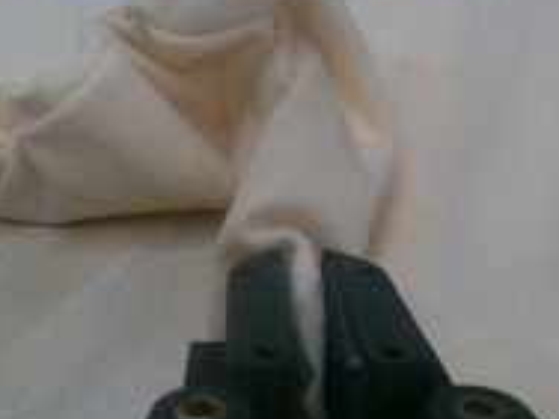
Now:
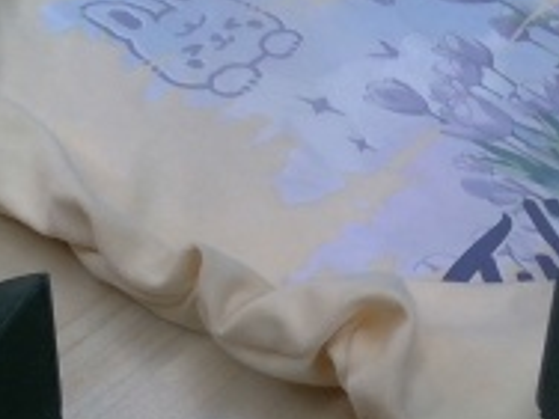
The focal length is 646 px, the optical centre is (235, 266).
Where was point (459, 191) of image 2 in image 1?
hidden
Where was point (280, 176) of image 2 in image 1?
hidden
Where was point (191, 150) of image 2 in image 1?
[39, 40]
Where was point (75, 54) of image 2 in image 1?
out of view
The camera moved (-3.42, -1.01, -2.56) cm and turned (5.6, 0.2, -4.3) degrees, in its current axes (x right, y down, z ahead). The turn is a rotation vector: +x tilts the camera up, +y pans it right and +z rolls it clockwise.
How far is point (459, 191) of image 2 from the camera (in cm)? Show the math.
In image 1: hidden, so can't triangulate
Estimated depth ≈ 20.0 cm
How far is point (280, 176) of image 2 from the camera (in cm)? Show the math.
In image 1: hidden, so can't triangulate
Estimated depth ≈ 19.5 cm
